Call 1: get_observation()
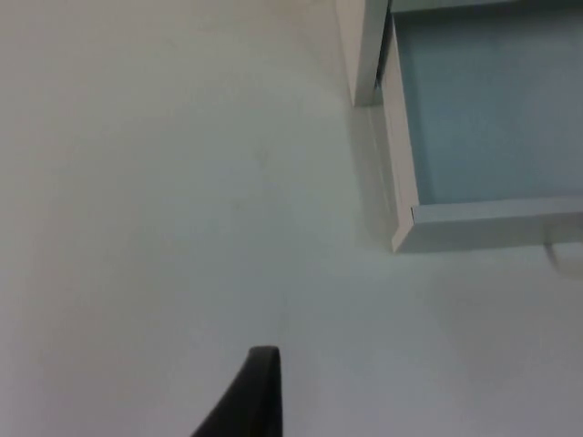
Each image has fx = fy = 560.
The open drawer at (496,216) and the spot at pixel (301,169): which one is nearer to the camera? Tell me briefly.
The open drawer at (496,216).
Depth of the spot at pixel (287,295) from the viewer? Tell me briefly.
15.8 in.
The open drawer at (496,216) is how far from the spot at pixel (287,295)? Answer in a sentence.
I get 6.0 in.
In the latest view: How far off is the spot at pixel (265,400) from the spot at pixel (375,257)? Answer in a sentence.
My estimate is 11.8 in.
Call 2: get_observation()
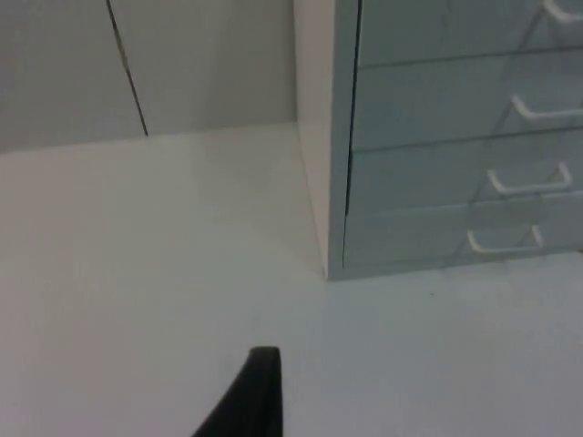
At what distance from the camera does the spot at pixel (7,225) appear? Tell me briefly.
25.6 in from the camera.
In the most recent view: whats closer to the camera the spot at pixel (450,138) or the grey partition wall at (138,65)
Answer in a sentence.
That's the spot at pixel (450,138).
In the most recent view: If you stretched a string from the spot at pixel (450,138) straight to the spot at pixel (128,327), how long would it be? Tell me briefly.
About 13.9 in.
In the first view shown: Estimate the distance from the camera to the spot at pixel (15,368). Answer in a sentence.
Its depth is about 15.2 in.
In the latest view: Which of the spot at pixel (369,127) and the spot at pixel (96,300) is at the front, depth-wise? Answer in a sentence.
That's the spot at pixel (369,127).
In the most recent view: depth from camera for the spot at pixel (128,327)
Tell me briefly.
21.9 in from the camera.
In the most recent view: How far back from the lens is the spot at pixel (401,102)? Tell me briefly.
Somewhere near 16.6 in.
